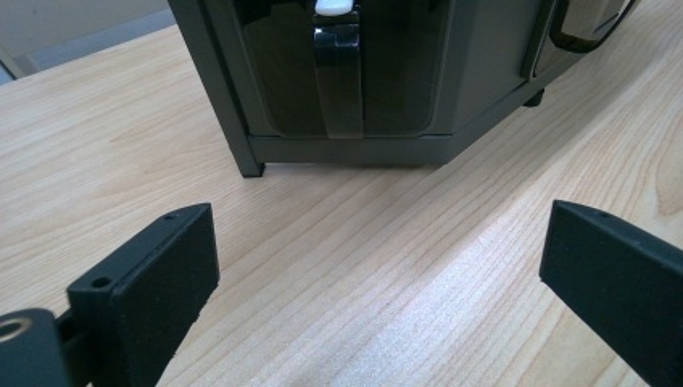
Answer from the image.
The depth at pixel x=237, y=365 is 5.5 inches.
The camera is separated from pixel x=372, y=171 by 8.4 inches.
Taking depth into account, pixel x=653, y=332 and pixel x=562, y=268 are 0.9 inches apart.
From pixel x=574, y=100 to pixel x=237, y=365 it is 10.6 inches.
In this image, the depth of pixel x=653, y=332 is roughly 2.5 inches.
Pixel x=574, y=100 has a depth from the camera of 9.8 inches.
The camera sees pixel x=160, y=52 at a depth of 14.8 inches.
